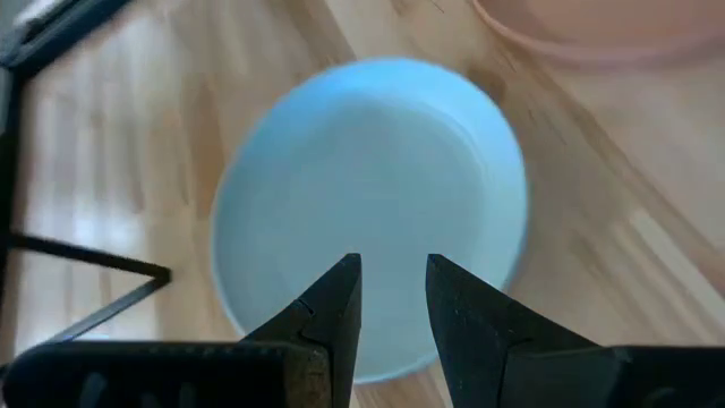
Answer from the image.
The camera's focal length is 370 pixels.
Query: How far must the arm move sideways so the gripper is aligned with the white plate near (376, 169) (centimetres)? Digits only. Use signs: + is left.
Result: 0.3
Query: From the fingertips, how far forward (along the gripper axis) is the white plate near (376, 169) (centimetres)? Digits only.
Result: 14.8
